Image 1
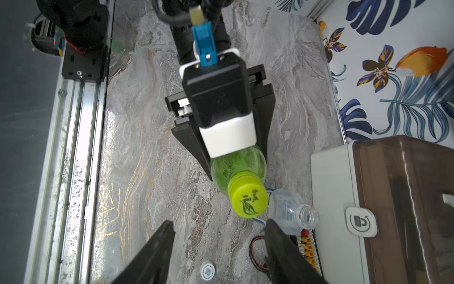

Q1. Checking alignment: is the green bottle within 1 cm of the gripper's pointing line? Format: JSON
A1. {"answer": false}

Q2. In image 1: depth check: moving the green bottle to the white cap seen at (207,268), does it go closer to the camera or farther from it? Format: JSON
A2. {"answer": "farther"}

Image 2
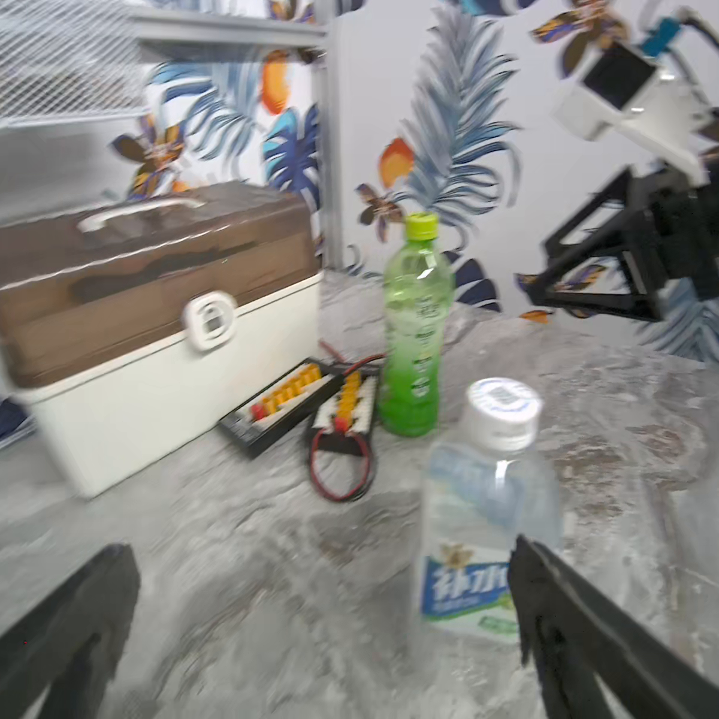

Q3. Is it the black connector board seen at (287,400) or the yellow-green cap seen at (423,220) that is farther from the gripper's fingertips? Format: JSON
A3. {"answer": "black connector board"}

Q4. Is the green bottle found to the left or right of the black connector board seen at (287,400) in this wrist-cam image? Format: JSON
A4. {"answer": "right"}

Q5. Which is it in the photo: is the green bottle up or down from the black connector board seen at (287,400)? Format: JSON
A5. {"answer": "up"}

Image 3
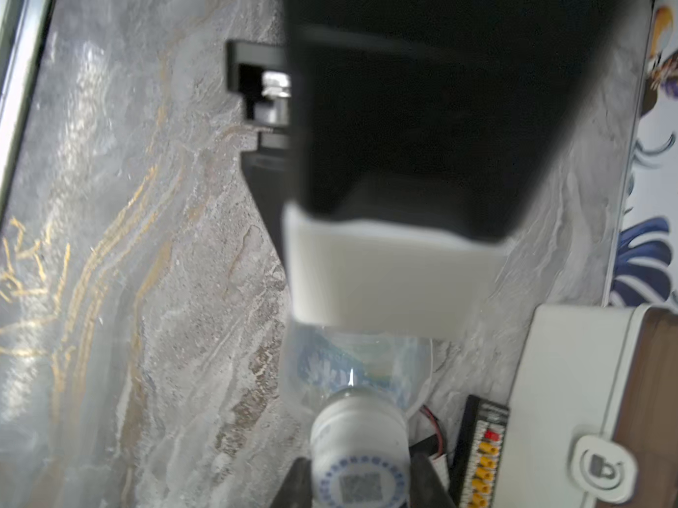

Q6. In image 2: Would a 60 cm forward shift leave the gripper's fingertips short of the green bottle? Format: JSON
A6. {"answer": false}

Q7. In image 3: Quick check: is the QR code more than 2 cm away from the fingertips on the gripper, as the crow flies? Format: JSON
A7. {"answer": false}

